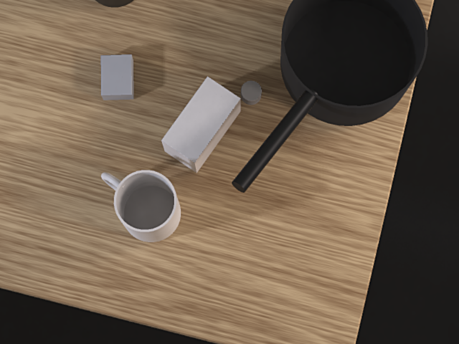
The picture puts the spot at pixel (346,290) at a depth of 1.5 metres.
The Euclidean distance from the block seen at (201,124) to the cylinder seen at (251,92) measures 0.1 metres.
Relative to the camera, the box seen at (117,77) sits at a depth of 1.5 metres.
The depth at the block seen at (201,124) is 1.5 metres.
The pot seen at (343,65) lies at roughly 1.5 metres from the camera.
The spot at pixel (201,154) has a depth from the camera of 1.5 metres.
